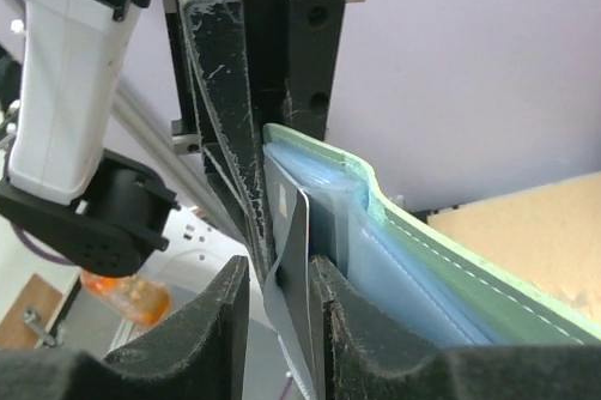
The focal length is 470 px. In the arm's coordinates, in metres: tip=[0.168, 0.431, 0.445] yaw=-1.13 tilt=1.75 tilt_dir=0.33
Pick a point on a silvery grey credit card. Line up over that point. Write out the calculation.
Silvery grey credit card: pixel (292, 277)
Spot straight below the gripper: below the image
Error right in the image ≈ -0.006 m
Error up in the image ≈ 0.013 m
Image right, in the arm's axes = (cos(yaw), sin(yaw)) = (cos(-1.13), sin(-1.13)) = (0.427, -0.904)
Image up, in the arm's axes = (-sin(yaw), cos(yaw)) = (0.904, 0.427)
Move = error right × image right + error up × image up = -0.006 × (0.427, -0.904) + 0.013 × (0.904, 0.427) = (0.009, 0.011) m
Target = tip + move = (0.168, 0.431) + (0.009, 0.011) = (0.177, 0.442) m
Distance to move = √(0.009² + 0.011²) = 0.014 m
Already lined up (within 0.02 m)? 0.014 < 0.02, so yes
